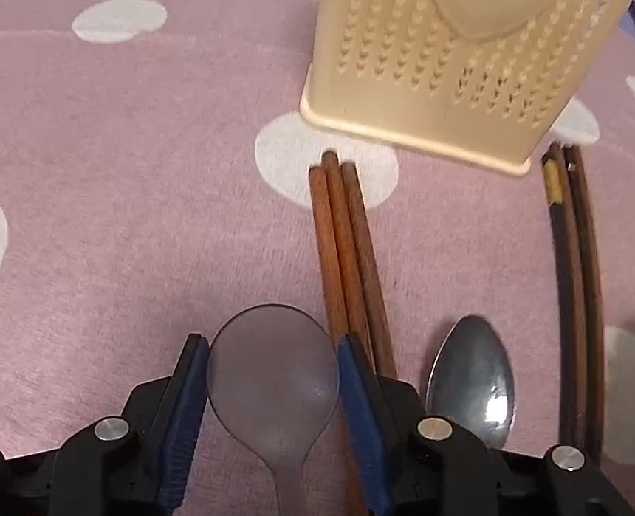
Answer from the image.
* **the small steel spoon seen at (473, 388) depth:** 5.8 inches.
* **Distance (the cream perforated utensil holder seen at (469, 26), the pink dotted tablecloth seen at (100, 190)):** 7.0 inches.
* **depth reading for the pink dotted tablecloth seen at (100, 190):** 7.3 inches.
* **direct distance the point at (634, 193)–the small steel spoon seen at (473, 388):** 8.4 inches.
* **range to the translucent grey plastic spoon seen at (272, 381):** 4.5 inches.
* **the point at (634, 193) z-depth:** 9.9 inches.
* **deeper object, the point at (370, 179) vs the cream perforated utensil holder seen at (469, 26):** The point at (370, 179).
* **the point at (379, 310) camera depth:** 6.8 inches.
